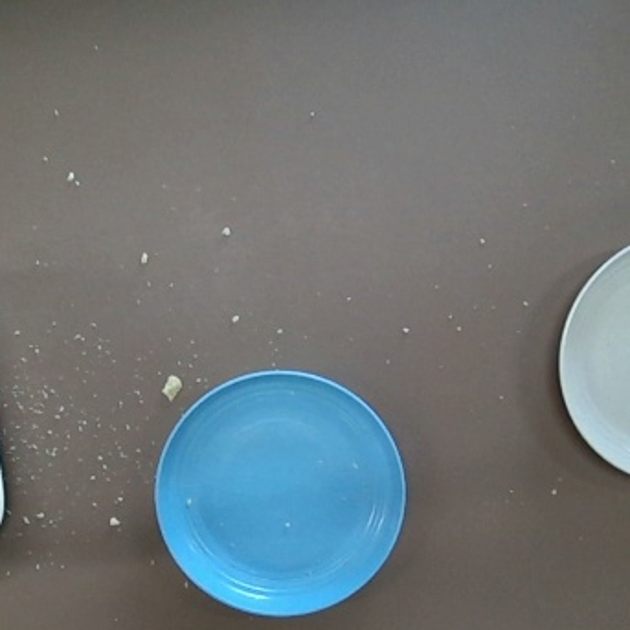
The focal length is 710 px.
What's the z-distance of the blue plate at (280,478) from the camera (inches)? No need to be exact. 23 in
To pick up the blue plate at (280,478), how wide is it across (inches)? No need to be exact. 8 in
